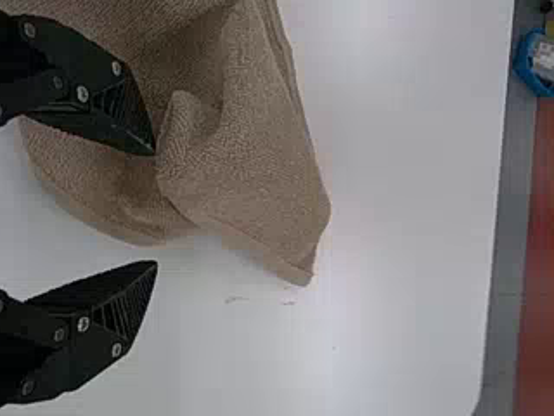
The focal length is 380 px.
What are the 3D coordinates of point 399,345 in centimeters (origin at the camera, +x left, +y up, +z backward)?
(-12.1, -13.6, -36.8)

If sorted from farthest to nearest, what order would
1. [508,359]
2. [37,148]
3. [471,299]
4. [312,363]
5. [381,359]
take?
[508,359], [471,299], [381,359], [312,363], [37,148]

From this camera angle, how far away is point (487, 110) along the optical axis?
42.4cm

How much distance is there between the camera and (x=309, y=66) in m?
0.317

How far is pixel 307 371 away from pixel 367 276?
100mm

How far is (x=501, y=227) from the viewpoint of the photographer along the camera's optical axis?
1731mm

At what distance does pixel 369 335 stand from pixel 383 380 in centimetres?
5.0

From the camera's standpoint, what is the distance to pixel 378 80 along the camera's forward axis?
351 mm

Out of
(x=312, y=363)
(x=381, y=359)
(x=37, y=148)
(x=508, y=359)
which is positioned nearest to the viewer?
(x=37, y=148)

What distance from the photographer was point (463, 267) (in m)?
0.409

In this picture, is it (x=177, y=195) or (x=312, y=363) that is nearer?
(x=177, y=195)

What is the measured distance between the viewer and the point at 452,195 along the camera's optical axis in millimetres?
400

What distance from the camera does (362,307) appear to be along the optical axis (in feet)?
1.135

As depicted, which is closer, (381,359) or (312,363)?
(312,363)

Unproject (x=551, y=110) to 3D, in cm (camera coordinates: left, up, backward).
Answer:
(-145.7, 52.0, -192.6)

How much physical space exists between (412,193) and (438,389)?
0.212m

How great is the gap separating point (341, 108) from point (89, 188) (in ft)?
0.703

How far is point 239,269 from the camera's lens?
29.1 cm

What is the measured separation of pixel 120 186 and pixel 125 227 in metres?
0.026

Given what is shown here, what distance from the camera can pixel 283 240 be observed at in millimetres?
274

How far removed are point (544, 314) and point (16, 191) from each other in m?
2.372

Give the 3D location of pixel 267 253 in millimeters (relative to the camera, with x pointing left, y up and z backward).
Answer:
(7, -34, -276)

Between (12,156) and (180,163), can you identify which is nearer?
(180,163)
